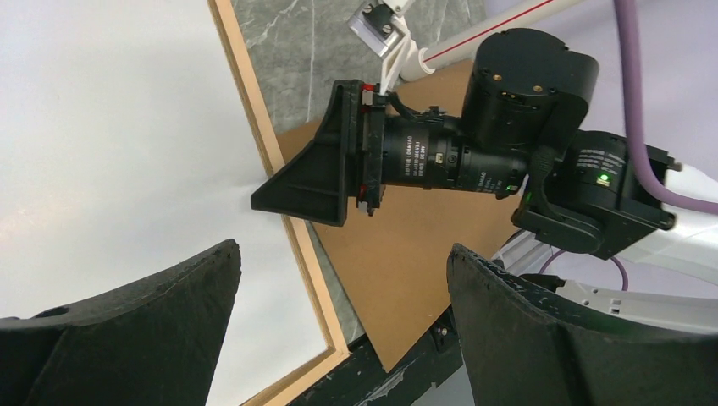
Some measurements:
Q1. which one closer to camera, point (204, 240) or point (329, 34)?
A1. point (204, 240)

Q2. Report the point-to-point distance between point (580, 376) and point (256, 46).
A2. 39.8 centimetres

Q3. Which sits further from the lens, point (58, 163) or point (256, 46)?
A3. point (256, 46)

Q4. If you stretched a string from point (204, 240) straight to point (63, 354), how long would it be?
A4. 29.1 centimetres

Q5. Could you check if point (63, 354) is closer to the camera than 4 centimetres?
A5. nope

